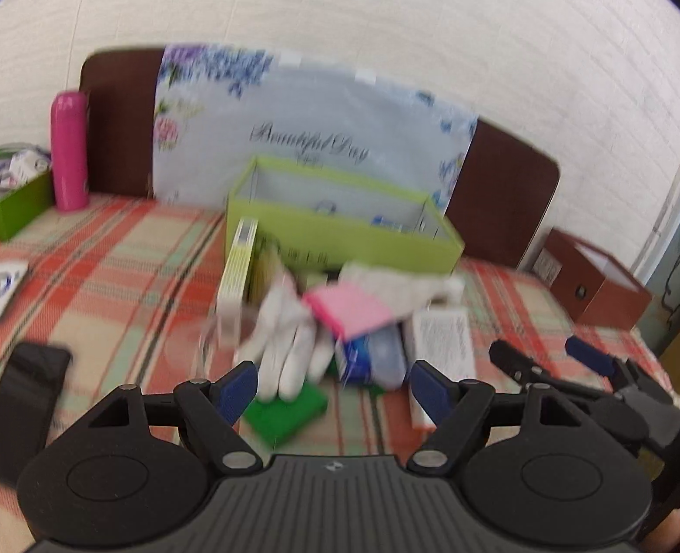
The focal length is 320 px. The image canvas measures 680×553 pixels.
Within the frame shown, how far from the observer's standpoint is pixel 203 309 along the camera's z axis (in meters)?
0.308

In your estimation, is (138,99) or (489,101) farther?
(489,101)

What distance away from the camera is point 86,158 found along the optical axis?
1.237 ft

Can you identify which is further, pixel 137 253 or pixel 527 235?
pixel 527 235

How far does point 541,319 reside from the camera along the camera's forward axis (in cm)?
46.2

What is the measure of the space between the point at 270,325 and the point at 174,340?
0.104 meters

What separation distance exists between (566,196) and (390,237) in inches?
18.39

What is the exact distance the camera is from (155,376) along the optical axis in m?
0.232

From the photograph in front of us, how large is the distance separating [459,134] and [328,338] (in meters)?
0.378

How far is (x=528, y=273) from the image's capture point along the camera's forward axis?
0.612 metres

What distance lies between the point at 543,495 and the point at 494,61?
564 millimetres

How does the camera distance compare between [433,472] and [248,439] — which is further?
[248,439]

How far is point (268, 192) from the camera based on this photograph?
47.8cm

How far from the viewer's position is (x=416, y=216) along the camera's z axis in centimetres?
51.2

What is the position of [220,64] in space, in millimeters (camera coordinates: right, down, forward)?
(-164, -298, 359)

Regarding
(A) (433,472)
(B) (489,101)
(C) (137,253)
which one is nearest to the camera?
(A) (433,472)

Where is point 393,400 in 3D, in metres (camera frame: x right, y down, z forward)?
(0.050, 0.114, 0.280)

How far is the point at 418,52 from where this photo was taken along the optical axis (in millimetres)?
388

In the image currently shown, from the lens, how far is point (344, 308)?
0.932ft

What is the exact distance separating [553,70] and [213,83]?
56.1cm

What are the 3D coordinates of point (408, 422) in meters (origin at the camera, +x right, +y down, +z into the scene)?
(0.062, 0.130, 0.264)

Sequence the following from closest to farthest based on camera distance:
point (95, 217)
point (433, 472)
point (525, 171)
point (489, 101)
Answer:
1. point (433, 472)
2. point (95, 217)
3. point (489, 101)
4. point (525, 171)

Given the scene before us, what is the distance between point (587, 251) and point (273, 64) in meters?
0.762
